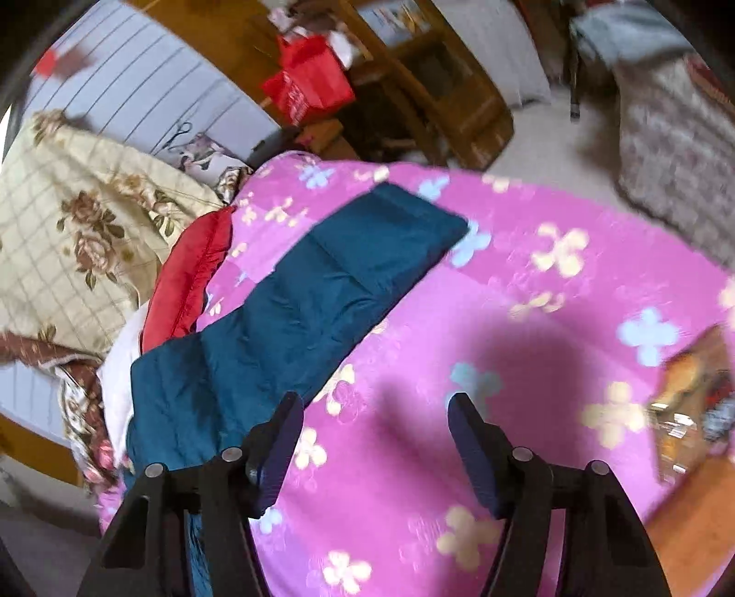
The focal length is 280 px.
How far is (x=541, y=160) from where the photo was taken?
69.9 centimetres

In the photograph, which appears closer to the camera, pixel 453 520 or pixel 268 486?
pixel 268 486

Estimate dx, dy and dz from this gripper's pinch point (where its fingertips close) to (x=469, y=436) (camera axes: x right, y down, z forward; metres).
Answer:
(0.033, 0.001, -0.042)

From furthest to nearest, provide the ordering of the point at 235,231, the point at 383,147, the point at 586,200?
the point at 383,147 → the point at 235,231 → the point at 586,200

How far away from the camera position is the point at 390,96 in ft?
2.067

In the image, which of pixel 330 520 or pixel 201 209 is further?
pixel 201 209

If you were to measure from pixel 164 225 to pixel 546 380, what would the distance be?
3.063 feet

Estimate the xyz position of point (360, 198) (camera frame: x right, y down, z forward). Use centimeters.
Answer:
(-1.1, -14.2, 29.4)

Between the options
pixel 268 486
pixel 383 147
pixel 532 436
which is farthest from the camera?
pixel 383 147

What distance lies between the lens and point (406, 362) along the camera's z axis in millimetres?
207

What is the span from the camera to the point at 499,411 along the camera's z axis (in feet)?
0.515

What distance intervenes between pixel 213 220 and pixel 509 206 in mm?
571

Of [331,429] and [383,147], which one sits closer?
[331,429]

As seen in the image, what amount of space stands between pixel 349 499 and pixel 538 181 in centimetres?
93.9

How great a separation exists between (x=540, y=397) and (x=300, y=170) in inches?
20.12

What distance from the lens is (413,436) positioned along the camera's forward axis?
0.180 m

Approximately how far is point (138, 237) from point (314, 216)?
712 mm

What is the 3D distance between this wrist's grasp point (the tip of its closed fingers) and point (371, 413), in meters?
0.080

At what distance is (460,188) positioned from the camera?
25.0 cm

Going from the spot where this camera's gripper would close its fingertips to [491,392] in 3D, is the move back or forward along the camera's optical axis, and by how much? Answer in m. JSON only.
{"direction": "forward", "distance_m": 0.035}

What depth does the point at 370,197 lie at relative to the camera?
286 millimetres

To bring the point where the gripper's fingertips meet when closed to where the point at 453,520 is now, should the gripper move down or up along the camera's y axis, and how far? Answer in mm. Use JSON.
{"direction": "down", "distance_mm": 85}

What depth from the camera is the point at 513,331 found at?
0.172m

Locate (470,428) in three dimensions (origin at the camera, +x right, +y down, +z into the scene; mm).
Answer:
(34, 35, 87)

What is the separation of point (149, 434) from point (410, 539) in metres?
0.287

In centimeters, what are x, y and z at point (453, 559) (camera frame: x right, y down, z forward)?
(5.2, 14.6, 12.6)

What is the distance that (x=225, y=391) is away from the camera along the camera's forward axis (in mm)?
259
